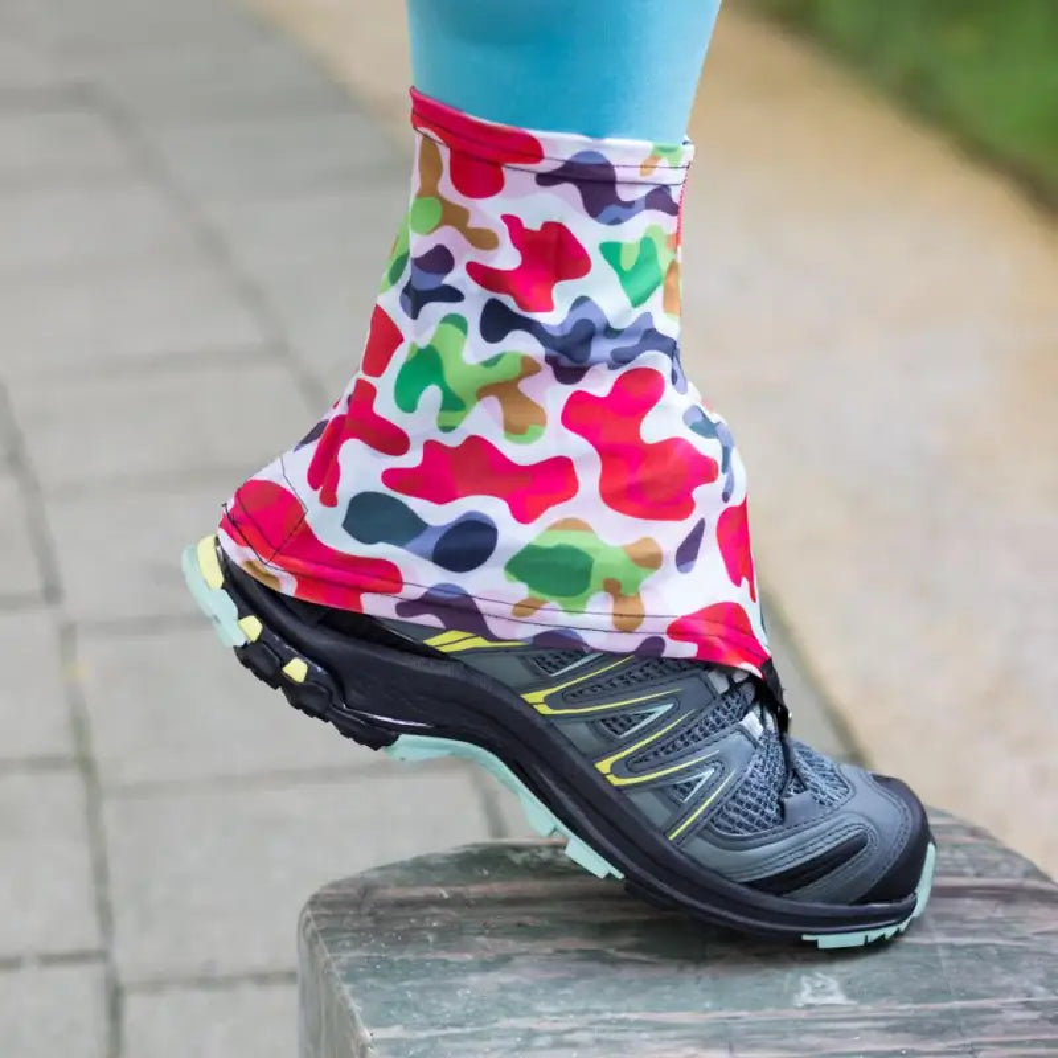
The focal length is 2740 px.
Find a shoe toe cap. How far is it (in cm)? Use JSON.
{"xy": [901, 844], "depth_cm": 96.5}
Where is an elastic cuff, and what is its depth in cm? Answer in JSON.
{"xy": [552, 147], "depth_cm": 87.7}
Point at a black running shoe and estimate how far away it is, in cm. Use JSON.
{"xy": [607, 759], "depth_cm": 93.6}
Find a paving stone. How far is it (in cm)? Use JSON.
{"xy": [259, 862], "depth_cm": 138.4}
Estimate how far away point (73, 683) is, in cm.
153.3
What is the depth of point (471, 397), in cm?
91.3
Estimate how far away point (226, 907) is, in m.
1.350
